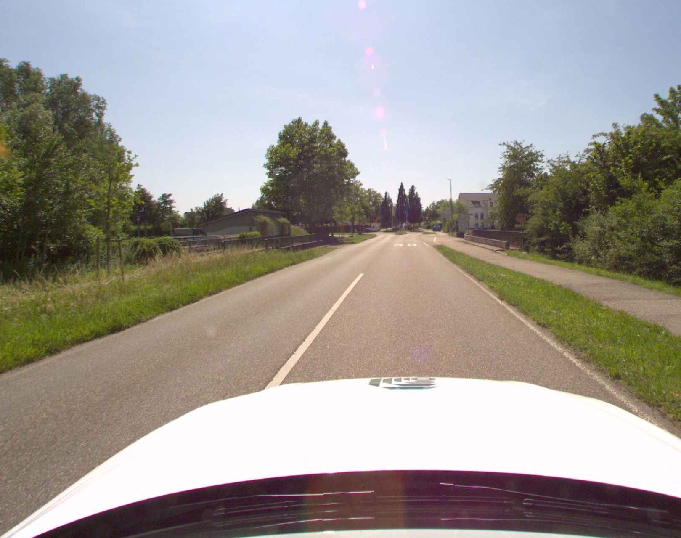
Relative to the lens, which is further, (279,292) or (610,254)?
(610,254)

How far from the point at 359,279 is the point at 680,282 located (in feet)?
28.6

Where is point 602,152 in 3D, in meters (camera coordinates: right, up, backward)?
(11.83, 5.10, -16.49)

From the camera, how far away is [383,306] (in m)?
7.55

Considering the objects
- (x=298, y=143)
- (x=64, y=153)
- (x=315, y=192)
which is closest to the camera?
(x=64, y=153)

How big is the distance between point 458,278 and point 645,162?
11294mm

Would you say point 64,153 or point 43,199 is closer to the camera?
point 43,199

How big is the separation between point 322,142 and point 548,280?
34.2m

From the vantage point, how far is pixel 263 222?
161 feet

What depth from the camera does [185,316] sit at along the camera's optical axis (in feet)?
25.4

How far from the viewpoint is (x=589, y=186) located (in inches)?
709

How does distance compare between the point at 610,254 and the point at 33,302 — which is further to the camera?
the point at 610,254

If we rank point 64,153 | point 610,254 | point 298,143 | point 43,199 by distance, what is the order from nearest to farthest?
1. point 610,254
2. point 43,199
3. point 64,153
4. point 298,143

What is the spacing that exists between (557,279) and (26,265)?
72.5ft

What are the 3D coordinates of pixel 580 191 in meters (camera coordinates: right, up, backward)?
(11.53, 3.63, -17.89)

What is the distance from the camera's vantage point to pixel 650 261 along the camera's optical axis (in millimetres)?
11142

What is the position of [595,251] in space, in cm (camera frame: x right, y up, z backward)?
(1025, 64, -1515)

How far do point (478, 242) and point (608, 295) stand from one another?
21277mm

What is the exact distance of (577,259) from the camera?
54.0 ft

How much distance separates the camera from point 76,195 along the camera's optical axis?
70.9ft

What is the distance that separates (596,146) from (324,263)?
13220 mm

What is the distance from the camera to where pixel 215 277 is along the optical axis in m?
10.9

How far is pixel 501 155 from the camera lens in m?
33.2
